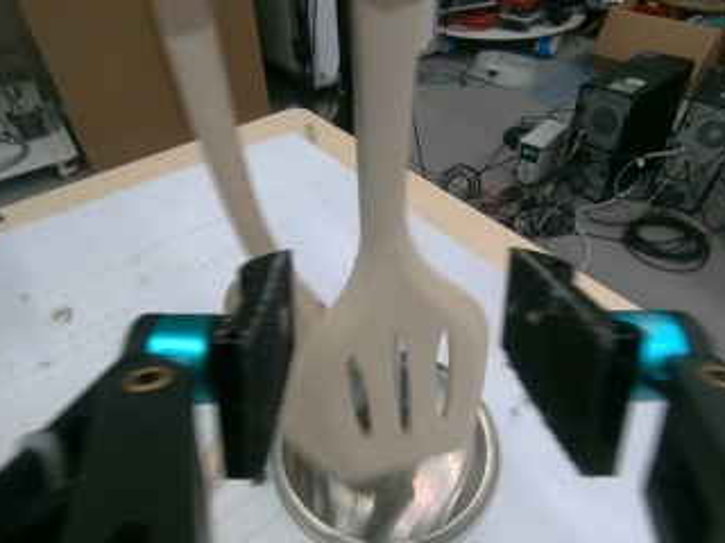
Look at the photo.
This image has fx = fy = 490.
How far is the spot at pixel (483, 408) from where the picture was taken? Answer in a sentence.
The camera is 333 mm from the spot at pixel (483, 408).
If I drew a straight line from the spot at pixel (114, 134) to the spot at pixel (10, 394), how long would it be? Answer in a sentence.
I'd say 1672 mm.
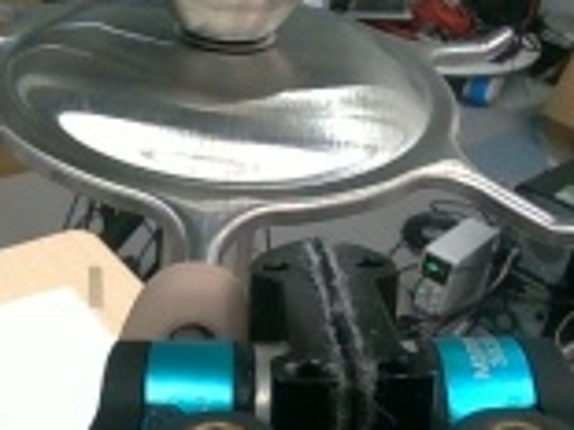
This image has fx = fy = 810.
How far is the spot at pixel (572, 131) from where the picture was taken? Answer in a sentence.
The camera is 2573 mm from the spot at pixel (572, 131).
If I drew a straight line from the spot at pixel (564, 83) to the spot at pixel (531, 35), how long would it be? Answer in a sentence.
I'd say 533 mm.
